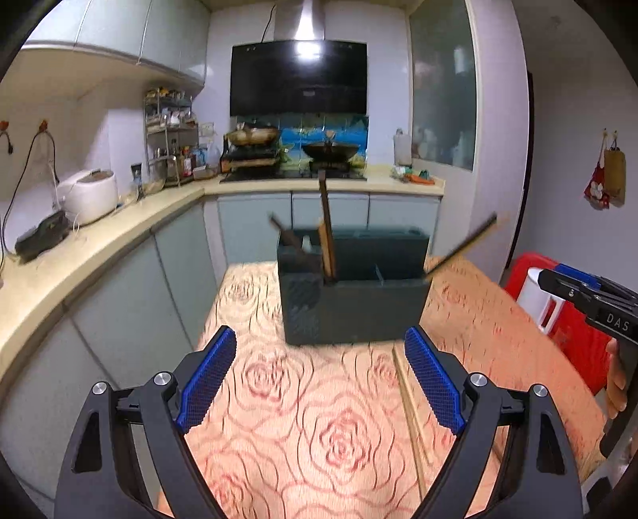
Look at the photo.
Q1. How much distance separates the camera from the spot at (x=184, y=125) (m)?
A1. Approximately 1.150 meters

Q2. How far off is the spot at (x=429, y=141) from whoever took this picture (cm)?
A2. Approximately 119.2 centimeters

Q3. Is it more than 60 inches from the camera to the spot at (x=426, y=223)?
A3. No

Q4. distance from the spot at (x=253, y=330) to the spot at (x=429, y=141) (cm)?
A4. Approximately 137.2 centimeters

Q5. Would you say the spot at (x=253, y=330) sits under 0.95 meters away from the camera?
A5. Yes

